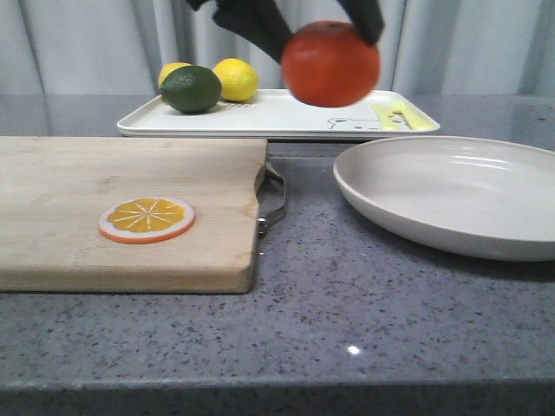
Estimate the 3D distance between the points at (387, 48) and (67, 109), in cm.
58.0
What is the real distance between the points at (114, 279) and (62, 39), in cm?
67.8
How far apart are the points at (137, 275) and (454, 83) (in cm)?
76.4
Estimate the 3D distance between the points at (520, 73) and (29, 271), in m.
0.827
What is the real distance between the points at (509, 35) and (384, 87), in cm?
23.1
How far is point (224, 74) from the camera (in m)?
0.645
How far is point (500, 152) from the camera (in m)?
0.376
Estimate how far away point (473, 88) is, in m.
0.789
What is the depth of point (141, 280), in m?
0.222
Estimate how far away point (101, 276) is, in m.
0.221
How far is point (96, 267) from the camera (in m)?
0.220
